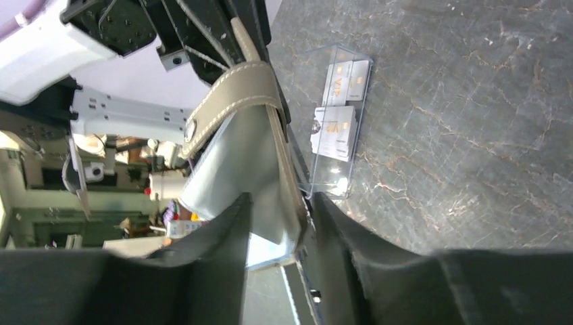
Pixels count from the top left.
### Horizontally, does moving the gripper right lead away from the taupe card holder at x=245, y=164?
yes

### Which direction, right or left, would a robot push the white credit card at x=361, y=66 to get it to the taupe card holder at x=245, y=164?
left

### The white credit card doesn't move. Which direction in the frame, up or down, does the taupe card holder at x=245, y=164 have to travel to reach it?
up

### Is the white credit card at a larger or smaller distance from the camera than the taupe card holder at x=245, y=164? Say farther or closer.
farther

